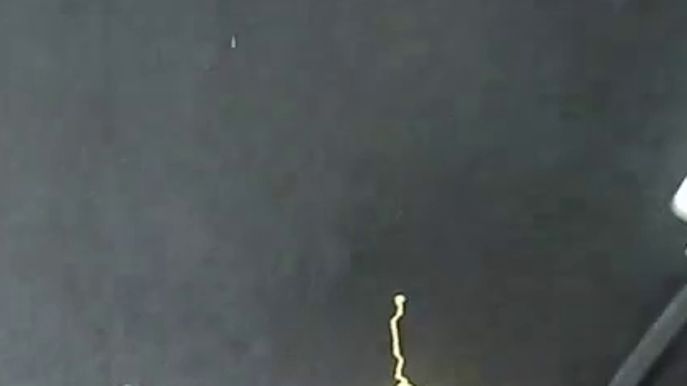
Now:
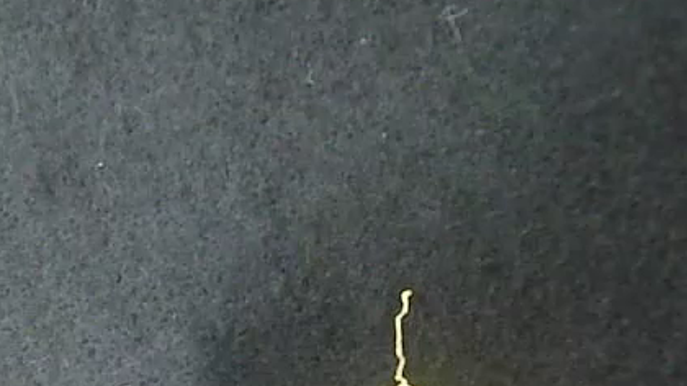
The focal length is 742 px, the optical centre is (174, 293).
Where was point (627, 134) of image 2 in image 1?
out of view
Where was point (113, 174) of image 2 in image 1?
out of view
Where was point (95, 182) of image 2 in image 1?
out of view
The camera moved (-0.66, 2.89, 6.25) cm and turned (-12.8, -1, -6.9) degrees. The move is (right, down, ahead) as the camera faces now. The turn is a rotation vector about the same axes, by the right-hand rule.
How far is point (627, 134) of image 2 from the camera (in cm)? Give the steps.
In image 1: out of view, so can't triangulate
Estimated depth ~ 11.8 cm
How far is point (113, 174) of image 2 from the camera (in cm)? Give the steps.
In image 1: out of view, so can't triangulate
Estimated depth ~ 14.7 cm
